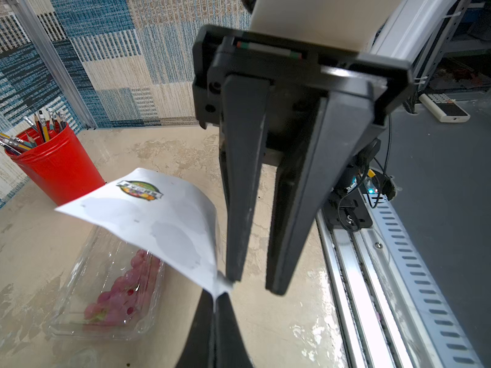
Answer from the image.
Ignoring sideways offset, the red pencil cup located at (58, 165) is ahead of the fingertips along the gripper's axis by 29.5 cm.
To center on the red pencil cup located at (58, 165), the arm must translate left.
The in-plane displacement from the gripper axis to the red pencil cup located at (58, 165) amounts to 29.8 cm left and 6.8 cm down.
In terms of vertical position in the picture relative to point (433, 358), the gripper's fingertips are further up.
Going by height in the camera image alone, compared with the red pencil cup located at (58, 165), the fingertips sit lower.
